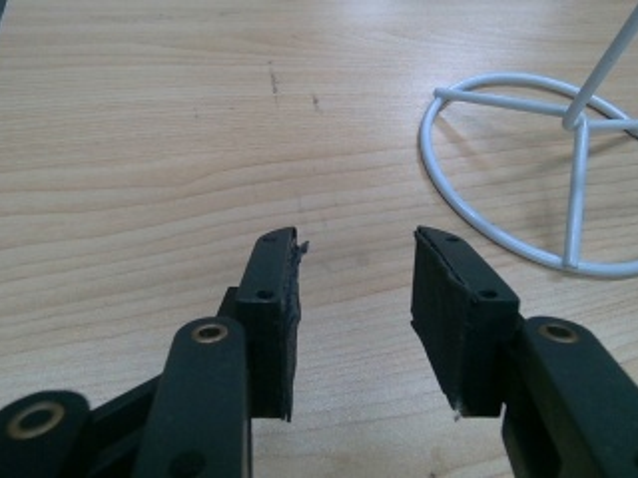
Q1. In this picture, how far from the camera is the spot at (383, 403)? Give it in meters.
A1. 0.148

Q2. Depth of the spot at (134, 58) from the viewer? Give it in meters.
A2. 0.240

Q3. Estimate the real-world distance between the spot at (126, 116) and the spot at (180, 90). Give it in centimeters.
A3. 3.2

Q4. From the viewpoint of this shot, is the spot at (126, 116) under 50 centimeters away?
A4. Yes.

